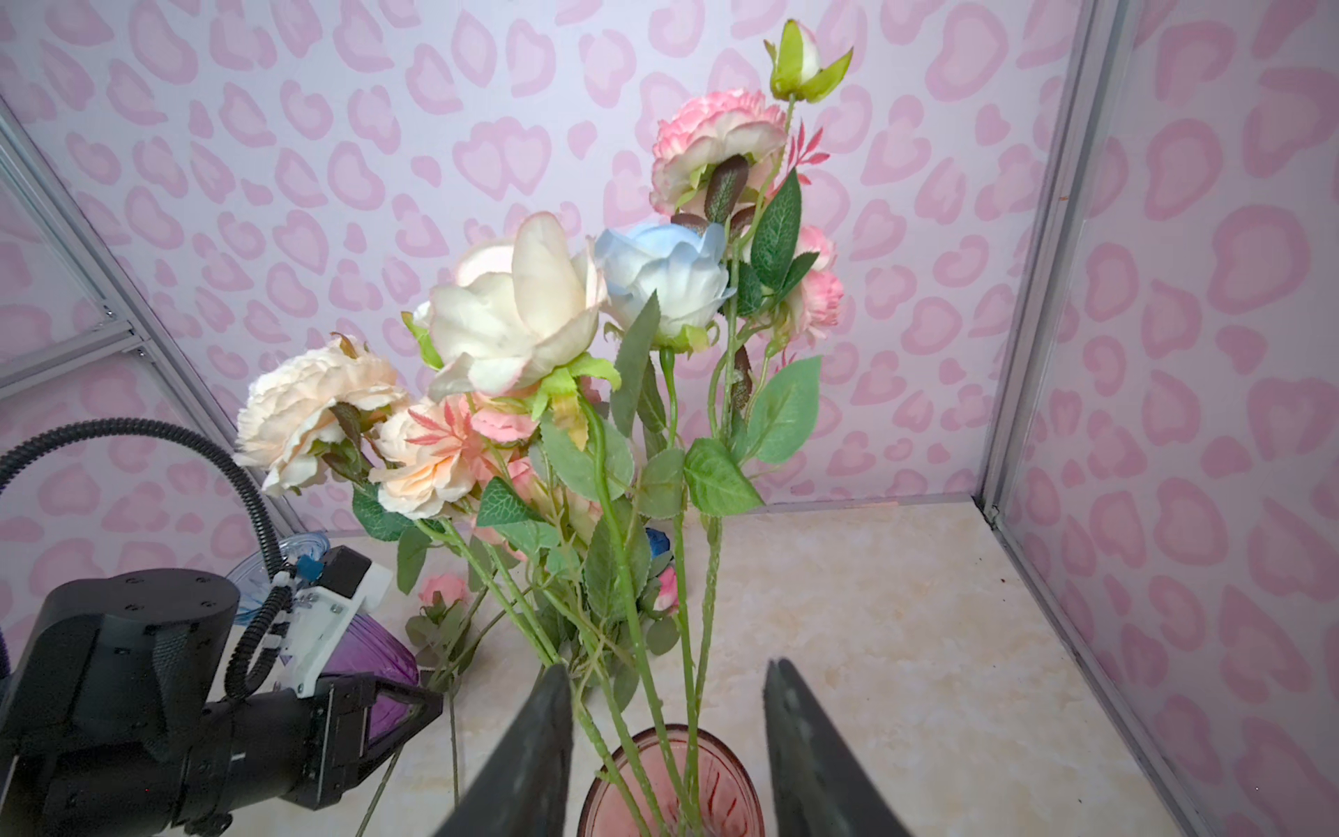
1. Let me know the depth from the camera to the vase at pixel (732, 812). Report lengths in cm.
25.4 cm
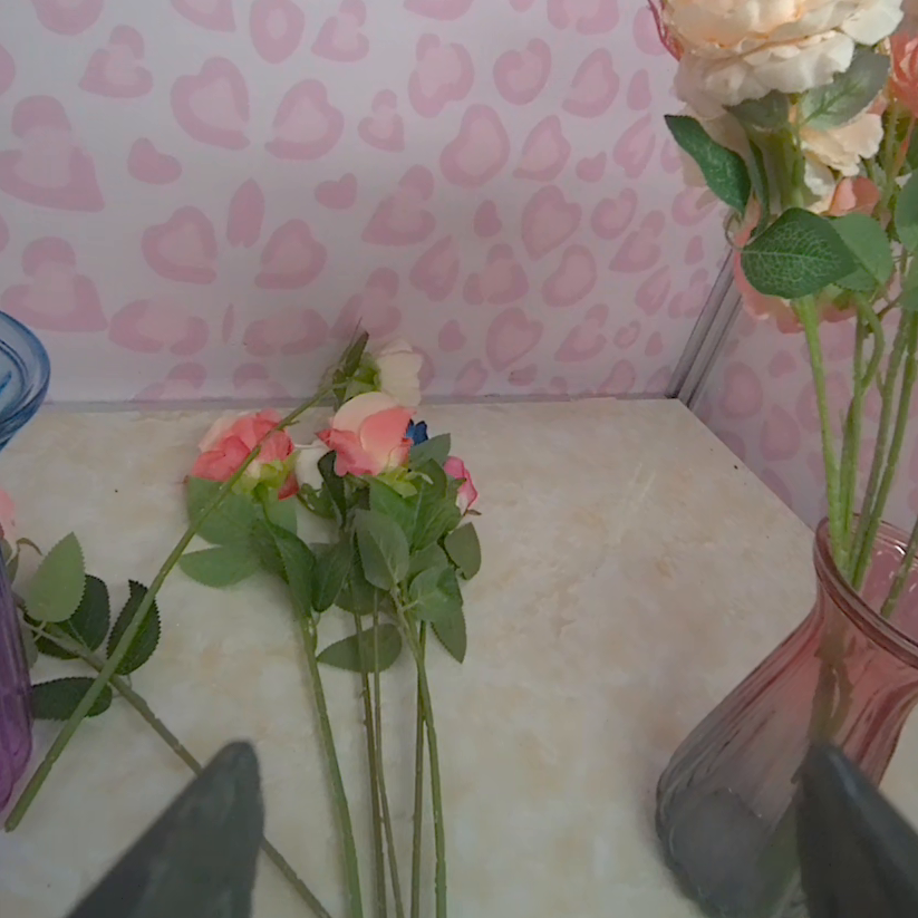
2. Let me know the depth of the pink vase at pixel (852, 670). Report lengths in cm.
36.4 cm
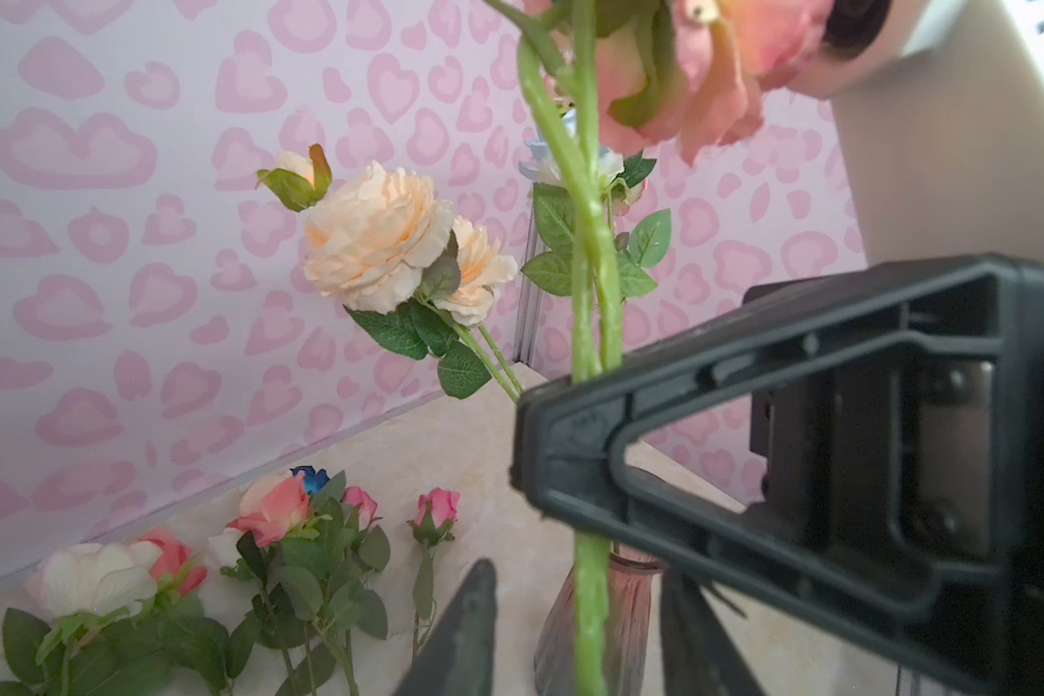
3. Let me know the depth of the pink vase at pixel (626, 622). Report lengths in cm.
37.9 cm
